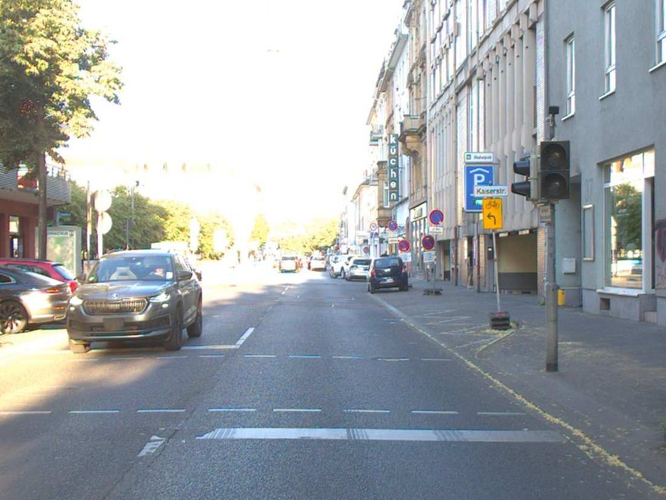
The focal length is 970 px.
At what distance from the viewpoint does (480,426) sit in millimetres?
8959

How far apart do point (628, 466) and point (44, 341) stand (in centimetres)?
1401

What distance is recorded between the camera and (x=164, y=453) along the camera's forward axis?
7.83 m

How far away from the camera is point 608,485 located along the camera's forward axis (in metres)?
6.75

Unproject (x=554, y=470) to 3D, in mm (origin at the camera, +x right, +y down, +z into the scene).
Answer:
(1641, 1557, 7171)

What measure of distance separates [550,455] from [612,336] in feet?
30.8

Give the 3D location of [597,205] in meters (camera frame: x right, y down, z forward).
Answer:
(6.05, -0.98, 22.16)

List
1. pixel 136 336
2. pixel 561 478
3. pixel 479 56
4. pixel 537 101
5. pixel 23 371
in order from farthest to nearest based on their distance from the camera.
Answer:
pixel 479 56 → pixel 537 101 → pixel 136 336 → pixel 23 371 → pixel 561 478

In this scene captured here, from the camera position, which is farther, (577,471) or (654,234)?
(654,234)

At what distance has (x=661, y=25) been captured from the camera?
1841 centimetres

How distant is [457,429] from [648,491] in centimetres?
261

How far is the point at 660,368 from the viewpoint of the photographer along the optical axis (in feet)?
40.1

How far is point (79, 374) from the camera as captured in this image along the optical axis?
13123 mm

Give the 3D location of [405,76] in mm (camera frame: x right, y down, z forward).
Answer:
(5156, -11696, 69118)

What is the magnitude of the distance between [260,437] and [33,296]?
544 inches

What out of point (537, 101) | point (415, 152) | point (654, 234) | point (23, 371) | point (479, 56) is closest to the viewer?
point (23, 371)

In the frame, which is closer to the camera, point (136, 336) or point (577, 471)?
point (577, 471)

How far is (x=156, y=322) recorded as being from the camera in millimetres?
16207

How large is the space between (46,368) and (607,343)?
8744 mm

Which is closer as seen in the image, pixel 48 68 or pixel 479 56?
pixel 48 68

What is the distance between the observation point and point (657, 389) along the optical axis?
10498 mm

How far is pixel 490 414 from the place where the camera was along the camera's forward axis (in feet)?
31.8

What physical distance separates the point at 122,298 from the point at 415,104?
159 ft
